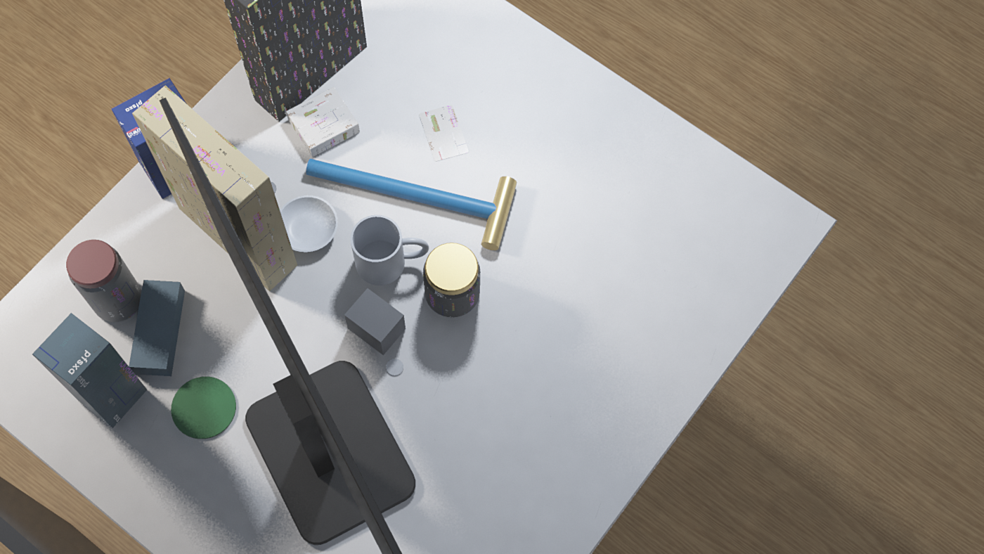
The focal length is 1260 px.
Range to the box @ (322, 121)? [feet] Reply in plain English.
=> From where the picture was taken, the box @ (322, 121) is about 6.2 ft away.
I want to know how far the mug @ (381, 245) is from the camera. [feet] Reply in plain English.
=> From where the picture was taken, the mug @ (381, 245) is about 6.1 ft away.
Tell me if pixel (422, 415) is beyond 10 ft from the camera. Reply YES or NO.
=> NO
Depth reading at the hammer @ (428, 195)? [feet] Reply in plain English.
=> Along the camera's viewing axis, the hammer @ (428, 195) is 6.1 ft out.
